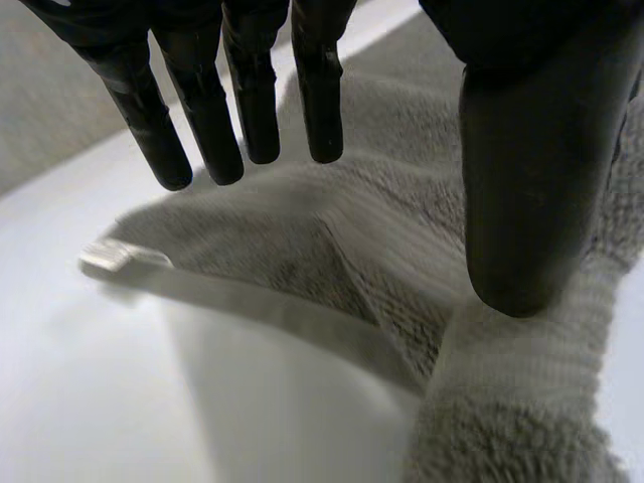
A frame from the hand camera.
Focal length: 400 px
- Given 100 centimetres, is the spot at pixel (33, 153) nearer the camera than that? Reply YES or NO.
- YES
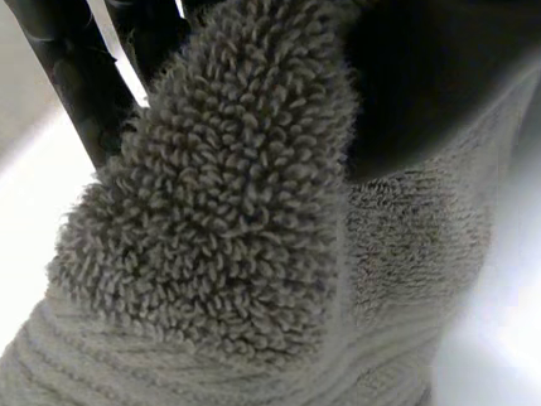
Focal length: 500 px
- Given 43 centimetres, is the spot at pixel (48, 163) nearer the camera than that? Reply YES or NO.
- NO
